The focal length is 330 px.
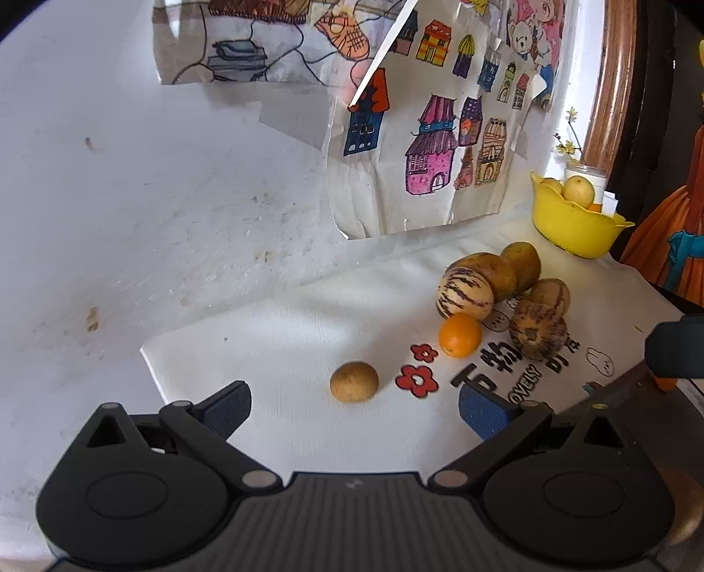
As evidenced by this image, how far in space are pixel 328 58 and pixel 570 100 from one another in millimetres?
606

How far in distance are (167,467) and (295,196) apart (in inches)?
8.99

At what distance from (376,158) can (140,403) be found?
29.9 cm

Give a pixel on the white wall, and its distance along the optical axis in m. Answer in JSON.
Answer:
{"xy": [131, 175], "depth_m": 0.155}

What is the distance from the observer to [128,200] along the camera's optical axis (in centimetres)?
16.2

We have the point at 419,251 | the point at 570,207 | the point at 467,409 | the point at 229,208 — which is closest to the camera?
the point at 467,409

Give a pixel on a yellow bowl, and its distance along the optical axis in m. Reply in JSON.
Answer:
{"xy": [572, 229], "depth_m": 0.448}

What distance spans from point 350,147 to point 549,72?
47.2 centimetres

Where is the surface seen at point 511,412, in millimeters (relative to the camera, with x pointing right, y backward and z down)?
(51, -93, 35)

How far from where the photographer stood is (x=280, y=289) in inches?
11.09

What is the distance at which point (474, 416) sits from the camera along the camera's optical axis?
4.66 inches

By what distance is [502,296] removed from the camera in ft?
0.969

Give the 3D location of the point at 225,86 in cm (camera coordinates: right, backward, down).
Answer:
(-8.2, -16.1, -13.9)

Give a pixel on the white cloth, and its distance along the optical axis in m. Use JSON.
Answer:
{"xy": [286, 334], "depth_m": 0.242}

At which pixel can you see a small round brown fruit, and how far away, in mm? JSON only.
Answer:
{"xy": [354, 382], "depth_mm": 192}

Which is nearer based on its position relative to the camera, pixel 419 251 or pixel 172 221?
pixel 172 221

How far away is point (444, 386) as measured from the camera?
227 mm

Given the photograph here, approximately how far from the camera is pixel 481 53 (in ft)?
0.865

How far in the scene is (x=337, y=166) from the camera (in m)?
0.254

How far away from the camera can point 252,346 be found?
22.7 cm

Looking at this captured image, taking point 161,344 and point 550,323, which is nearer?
point 161,344
